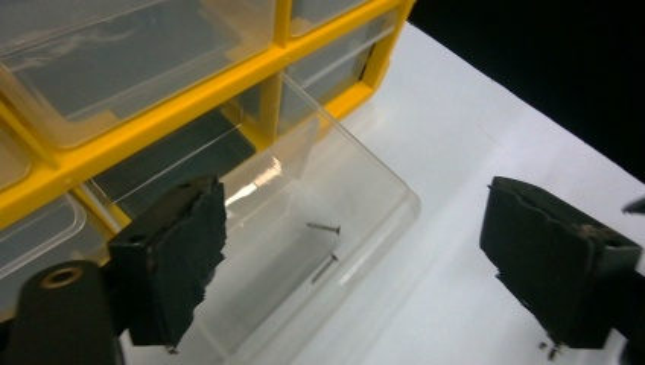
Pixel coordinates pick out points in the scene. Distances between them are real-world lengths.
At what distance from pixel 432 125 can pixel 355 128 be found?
0.086 metres

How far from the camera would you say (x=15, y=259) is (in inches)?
5.02

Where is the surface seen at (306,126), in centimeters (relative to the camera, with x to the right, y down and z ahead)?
(-0.8, -3.1, 18.9)

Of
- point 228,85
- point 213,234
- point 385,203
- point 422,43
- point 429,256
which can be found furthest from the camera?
point 422,43

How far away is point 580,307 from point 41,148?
0.162 meters

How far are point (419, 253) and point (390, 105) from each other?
15.8 cm

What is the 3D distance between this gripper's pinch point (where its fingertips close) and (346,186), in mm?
100

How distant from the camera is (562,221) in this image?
70mm

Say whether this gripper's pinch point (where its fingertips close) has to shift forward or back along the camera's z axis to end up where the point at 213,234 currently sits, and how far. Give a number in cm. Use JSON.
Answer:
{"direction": "back", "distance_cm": 2.3}

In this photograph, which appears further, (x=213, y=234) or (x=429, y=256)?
(x=429, y=256)

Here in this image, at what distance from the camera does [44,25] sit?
9.5 cm

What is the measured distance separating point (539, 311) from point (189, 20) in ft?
0.495

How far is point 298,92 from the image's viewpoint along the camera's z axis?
19.2 cm

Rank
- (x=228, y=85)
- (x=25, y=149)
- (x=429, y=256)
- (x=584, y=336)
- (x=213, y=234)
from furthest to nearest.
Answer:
(x=429, y=256) > (x=228, y=85) > (x=25, y=149) > (x=213, y=234) > (x=584, y=336)

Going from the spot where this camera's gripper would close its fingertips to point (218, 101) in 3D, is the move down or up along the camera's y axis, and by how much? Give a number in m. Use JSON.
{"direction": "up", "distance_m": 0.048}

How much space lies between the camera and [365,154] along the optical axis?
0.183 meters

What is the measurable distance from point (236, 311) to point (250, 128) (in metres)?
0.136

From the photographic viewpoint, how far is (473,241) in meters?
0.285

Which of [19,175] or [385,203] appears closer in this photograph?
[19,175]

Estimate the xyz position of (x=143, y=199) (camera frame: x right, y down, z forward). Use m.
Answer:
(-0.120, 0.012, 0.222)

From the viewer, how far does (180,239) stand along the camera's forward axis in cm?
7.3

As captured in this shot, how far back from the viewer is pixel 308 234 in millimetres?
257

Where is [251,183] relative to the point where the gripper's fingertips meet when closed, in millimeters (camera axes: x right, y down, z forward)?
(-51, -6, 80)

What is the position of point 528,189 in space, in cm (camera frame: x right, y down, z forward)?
(5.4, 0.2, 8.5)

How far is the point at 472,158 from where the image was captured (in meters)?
0.330

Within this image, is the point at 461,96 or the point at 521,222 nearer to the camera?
the point at 521,222

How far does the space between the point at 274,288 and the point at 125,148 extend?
13.9 centimetres
